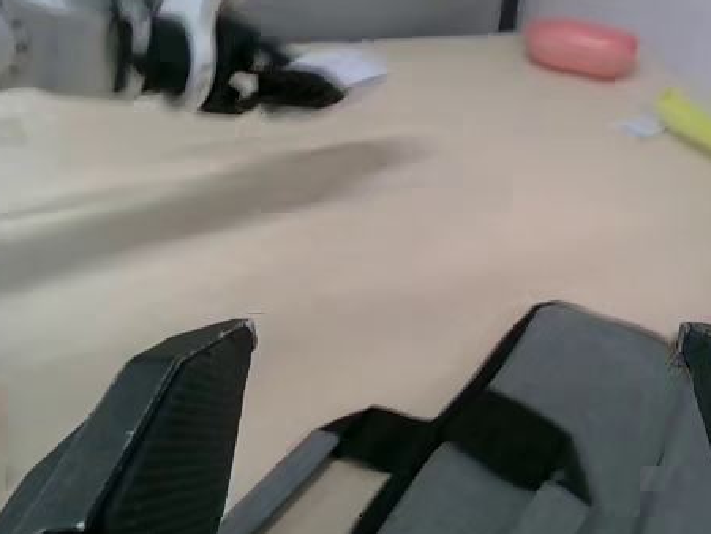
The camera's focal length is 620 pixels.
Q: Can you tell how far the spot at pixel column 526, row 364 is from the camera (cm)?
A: Close to 29.8 cm.
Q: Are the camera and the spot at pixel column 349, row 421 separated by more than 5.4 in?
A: yep
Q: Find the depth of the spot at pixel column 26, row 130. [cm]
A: 52.4 cm.
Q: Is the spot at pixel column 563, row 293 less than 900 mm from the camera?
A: yep
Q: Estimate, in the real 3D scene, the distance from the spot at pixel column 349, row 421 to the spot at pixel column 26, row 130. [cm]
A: I get 39.4 cm.
